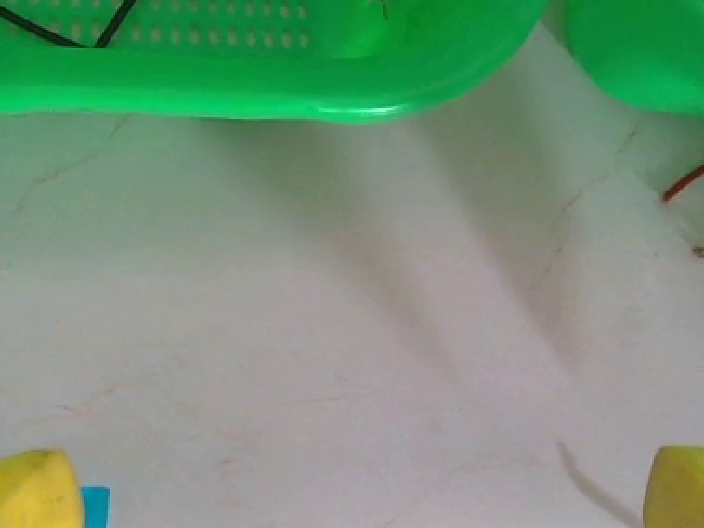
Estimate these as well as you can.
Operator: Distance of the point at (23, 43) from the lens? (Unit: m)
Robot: 0.235 meters
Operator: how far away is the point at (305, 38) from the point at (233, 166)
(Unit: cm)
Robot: 5.6 centimeters
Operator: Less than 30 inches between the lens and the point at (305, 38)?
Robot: Yes
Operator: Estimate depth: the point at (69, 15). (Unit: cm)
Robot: 24.1 centimeters
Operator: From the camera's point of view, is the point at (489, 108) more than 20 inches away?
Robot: No
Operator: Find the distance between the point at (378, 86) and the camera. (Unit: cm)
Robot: 16.5 centimeters
